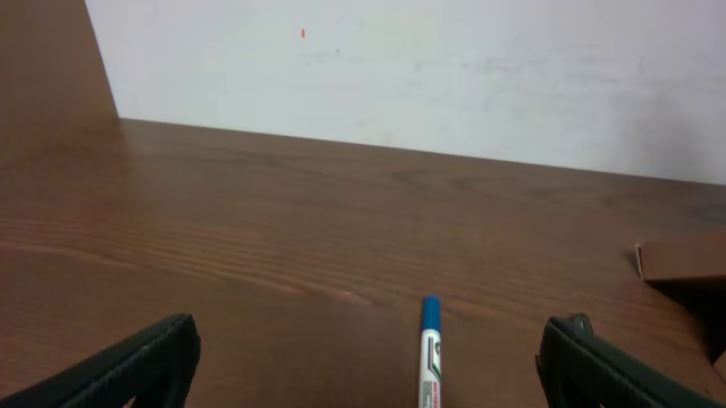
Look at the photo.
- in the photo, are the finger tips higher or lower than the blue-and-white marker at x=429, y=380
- higher
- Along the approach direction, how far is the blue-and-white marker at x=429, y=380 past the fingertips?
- 100 millimetres
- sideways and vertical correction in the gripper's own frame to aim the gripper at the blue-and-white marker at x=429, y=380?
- 43 millimetres right, 143 millimetres down
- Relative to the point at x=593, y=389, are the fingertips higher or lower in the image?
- higher
